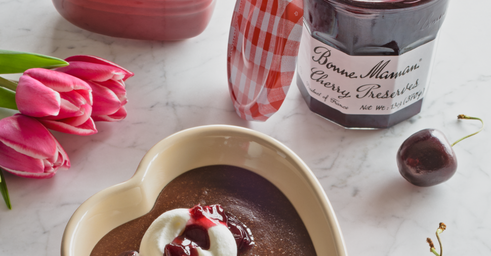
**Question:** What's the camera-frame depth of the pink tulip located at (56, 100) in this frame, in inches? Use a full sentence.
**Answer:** The depth of the pink tulip located at (56, 100) is 11.6 inches.

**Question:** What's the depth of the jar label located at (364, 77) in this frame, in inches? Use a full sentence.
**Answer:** The depth of the jar label located at (364, 77) is 12.3 inches.

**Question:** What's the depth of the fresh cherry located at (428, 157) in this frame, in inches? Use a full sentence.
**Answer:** The depth of the fresh cherry located at (428, 157) is 12.1 inches.

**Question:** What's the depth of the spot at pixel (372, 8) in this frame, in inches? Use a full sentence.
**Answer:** The depth of the spot at pixel (372, 8) is 11.2 inches.

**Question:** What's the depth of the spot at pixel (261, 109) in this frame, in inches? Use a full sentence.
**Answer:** The depth of the spot at pixel (261, 109) is 13.0 inches.

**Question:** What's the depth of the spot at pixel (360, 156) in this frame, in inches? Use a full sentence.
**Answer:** The depth of the spot at pixel (360, 156) is 13.3 inches.

